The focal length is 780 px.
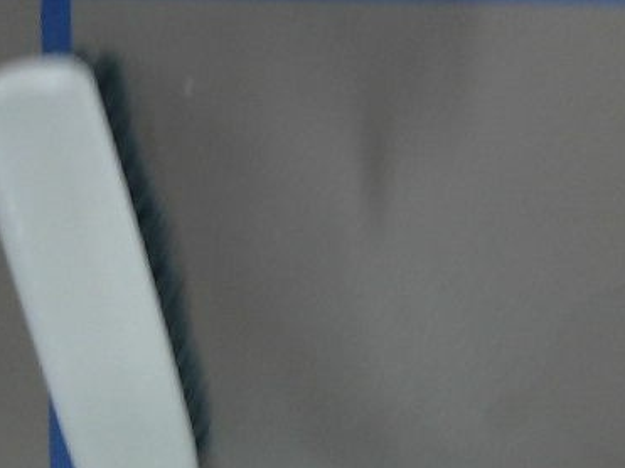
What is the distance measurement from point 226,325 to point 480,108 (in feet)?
0.38

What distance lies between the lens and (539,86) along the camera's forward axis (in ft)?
0.86

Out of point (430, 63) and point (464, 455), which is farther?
point (464, 455)

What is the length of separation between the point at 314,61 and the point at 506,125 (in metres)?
0.07

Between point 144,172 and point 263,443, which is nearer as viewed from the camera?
point 144,172

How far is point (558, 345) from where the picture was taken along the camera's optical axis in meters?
0.28

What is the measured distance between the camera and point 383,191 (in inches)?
10.55

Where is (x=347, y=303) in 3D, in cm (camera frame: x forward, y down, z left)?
(27.7, 2.5, -1.2)

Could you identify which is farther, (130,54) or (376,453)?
(376,453)

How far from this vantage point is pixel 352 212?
0.884 feet

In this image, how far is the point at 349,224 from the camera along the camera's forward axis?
270 mm

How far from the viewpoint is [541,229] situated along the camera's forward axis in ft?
0.90

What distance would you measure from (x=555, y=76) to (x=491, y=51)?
23 millimetres

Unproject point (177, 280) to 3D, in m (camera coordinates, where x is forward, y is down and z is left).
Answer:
(0.273, 0.016, 0.048)

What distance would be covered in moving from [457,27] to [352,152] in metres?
0.05

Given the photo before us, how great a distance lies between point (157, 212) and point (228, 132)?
0.123 ft

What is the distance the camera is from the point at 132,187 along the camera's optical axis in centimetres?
26.5

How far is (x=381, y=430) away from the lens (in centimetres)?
28.9

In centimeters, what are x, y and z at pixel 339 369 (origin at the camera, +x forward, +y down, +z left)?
(28.3, 4.9, -1.0)

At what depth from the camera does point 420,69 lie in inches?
10.19

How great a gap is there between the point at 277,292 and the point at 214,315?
0.02m
